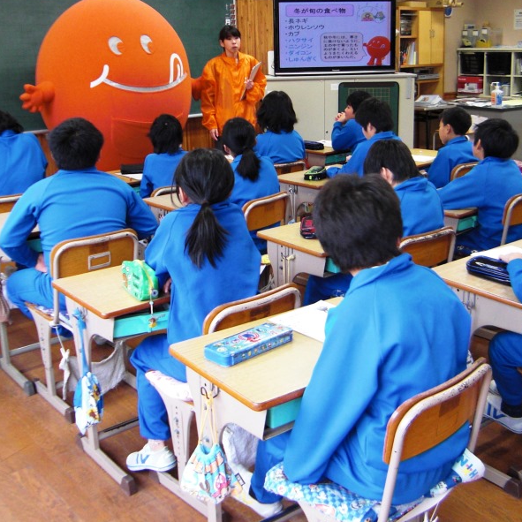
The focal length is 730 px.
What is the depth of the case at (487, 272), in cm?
241.3
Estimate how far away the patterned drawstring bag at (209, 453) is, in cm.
178.4
